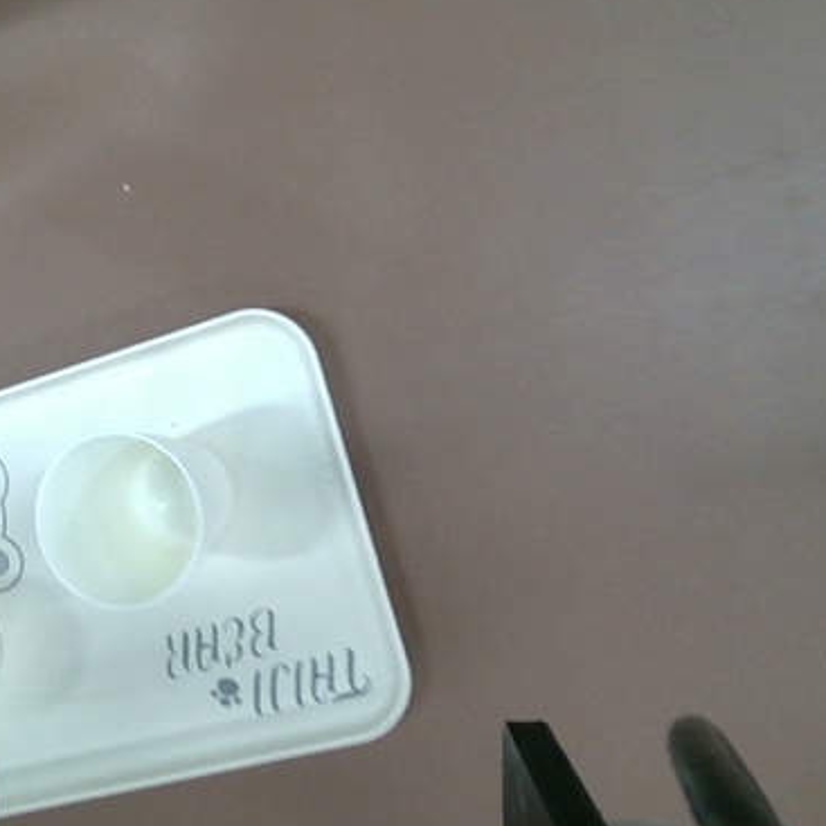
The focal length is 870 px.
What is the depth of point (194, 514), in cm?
44.4
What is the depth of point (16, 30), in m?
0.458
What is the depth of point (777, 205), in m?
0.387
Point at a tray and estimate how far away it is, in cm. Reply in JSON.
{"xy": [268, 662], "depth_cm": 44.2}
